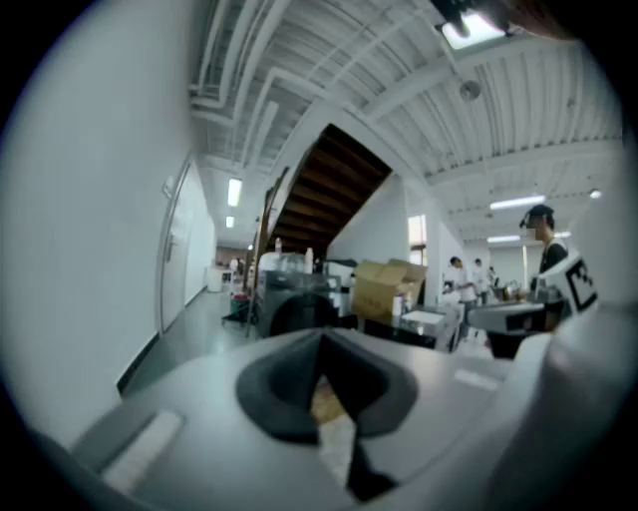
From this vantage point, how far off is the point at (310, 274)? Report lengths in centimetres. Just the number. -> 103.8
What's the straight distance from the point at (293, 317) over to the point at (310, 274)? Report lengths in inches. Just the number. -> 12.5
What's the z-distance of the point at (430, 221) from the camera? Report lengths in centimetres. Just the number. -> 239.3
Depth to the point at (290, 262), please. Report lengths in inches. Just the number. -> 74.6
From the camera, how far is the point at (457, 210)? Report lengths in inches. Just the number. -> 118.3
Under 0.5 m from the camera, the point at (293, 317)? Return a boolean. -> False
